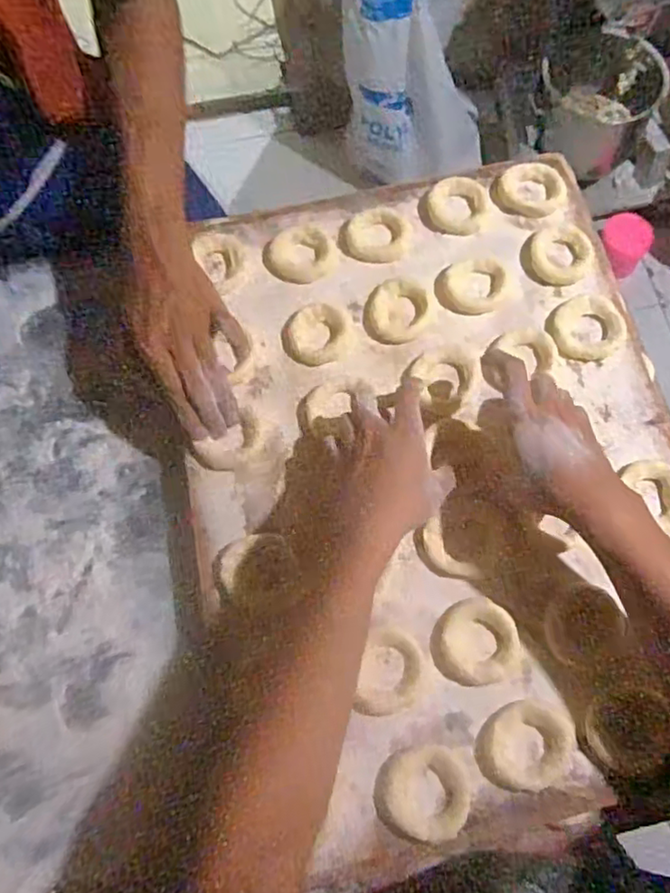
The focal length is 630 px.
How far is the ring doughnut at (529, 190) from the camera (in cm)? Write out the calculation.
Endpoints: (491, 190), (567, 190)
True span ≈ 7.5 cm
Span in the image = 567 − 491 = 76 px
Distance from the camera = focal length × true span ÷ span in the image = 630 × 7.5 ÷ 76 = 62.2 cm
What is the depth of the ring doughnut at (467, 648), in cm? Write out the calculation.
Endpoints: (430, 648), (523, 648)
True span ≈ 7.1 cm
Span in the image = 523 − 430 = 93 px
Distance from the camera = focal length × true span ÷ span in the image = 630 × 7.1 ÷ 93 = 48.1 cm
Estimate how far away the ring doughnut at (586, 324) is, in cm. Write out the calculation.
Endpoints: (546, 328), (627, 328)
True span ≈ 7.3 cm
Span in the image = 627 − 546 = 81 px
Distance from the camera = focal length × true span ÷ span in the image = 630 × 7.3 ÷ 81 = 56.8 cm
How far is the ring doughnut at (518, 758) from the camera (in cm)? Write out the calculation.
Endpoints: (474, 747), (576, 747)
True span ≈ 7.5 cm
Span in the image = 576 − 474 = 102 px
Distance from the camera = focal length × true span ÷ span in the image = 630 × 7.5 ÷ 102 = 46.3 cm
